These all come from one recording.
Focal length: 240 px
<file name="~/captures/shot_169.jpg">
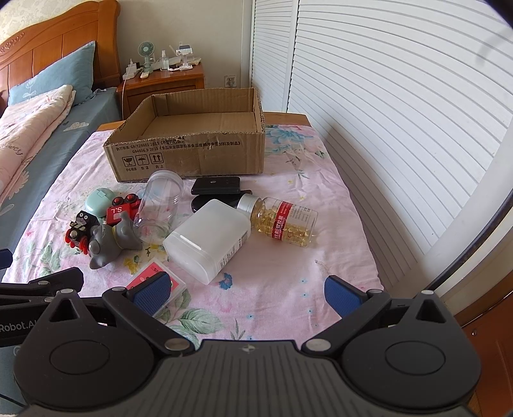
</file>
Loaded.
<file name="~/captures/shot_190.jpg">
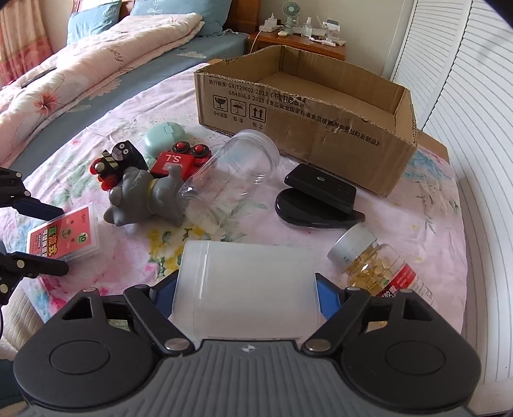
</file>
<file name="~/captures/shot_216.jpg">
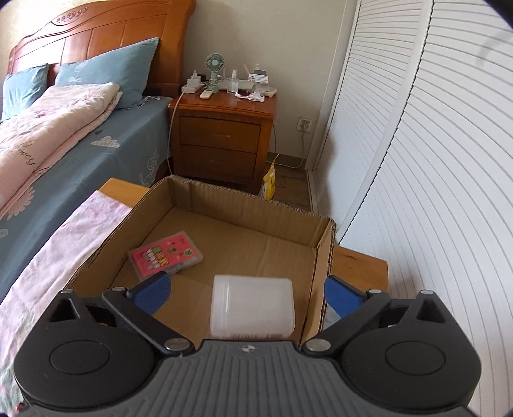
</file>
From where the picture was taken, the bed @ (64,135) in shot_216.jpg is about 642 millimetres away.
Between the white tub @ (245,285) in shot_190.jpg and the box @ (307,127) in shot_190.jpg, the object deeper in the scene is the box.
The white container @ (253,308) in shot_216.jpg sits 225 millimetres from the camera.
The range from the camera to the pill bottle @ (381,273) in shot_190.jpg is 145 millimetres.
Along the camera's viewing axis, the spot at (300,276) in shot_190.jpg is 128 millimetres out.
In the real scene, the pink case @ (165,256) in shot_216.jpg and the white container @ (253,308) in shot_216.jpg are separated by 138 millimetres, point to point.
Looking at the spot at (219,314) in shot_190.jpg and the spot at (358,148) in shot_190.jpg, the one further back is the spot at (358,148) in shot_190.jpg.
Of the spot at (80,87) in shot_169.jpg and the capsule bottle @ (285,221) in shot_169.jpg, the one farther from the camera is the spot at (80,87) in shot_169.jpg.
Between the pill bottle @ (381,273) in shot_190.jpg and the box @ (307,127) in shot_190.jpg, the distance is 156 millimetres.
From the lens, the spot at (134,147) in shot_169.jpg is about 322 millimetres away.
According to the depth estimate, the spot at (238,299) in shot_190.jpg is 116 millimetres from the camera.
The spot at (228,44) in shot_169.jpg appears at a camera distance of 1275 millimetres.
